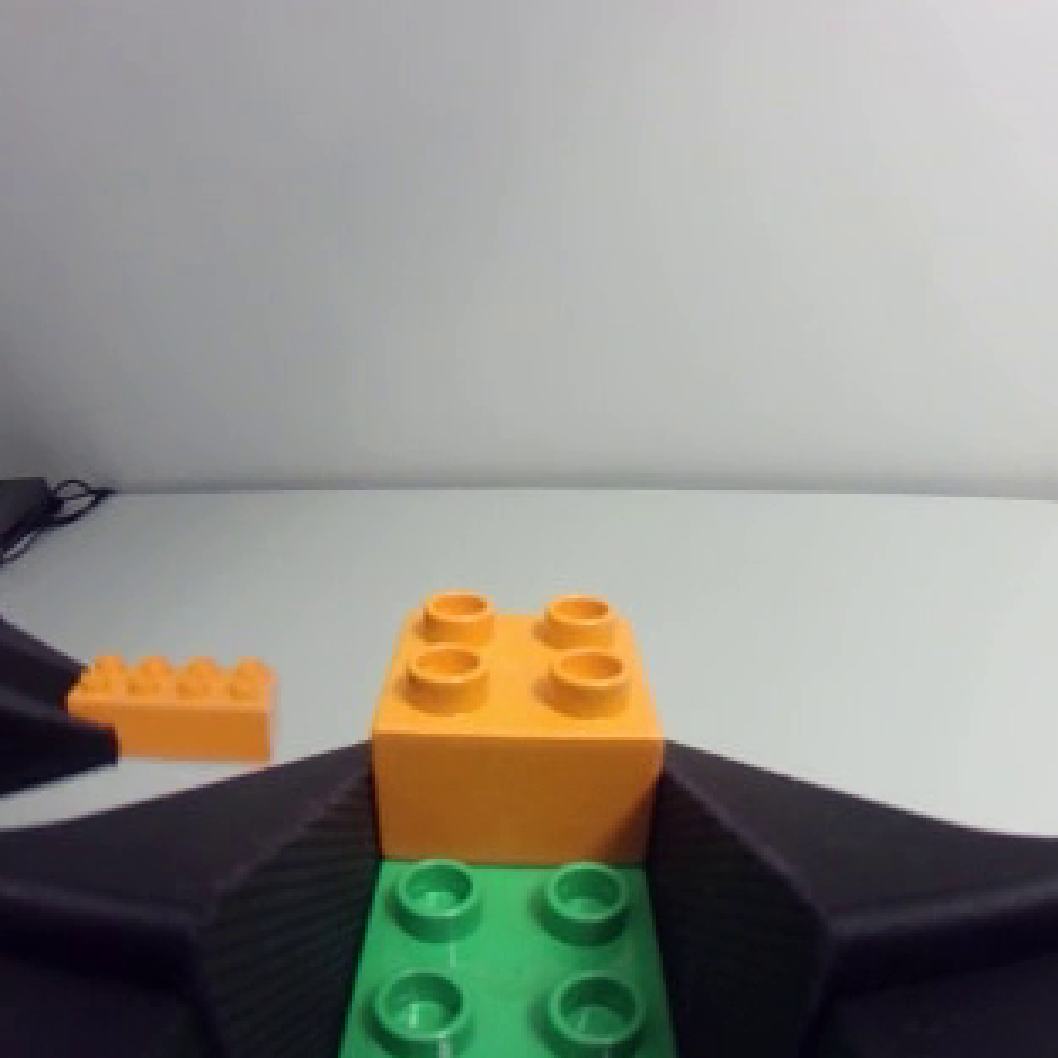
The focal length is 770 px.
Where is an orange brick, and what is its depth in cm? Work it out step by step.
Position in the image: (522, 745)
Edge pixels: (373, 728), (657, 728)
Size in the image = 657 − 373 = 284 px
Actual size ≈ 3.3 cm
Distance = focal length × actual size / size in the image = 770 × 3.3 / 284 = 8.9 cm
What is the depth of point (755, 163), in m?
0.514
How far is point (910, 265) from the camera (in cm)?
51.5
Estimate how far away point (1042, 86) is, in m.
0.389
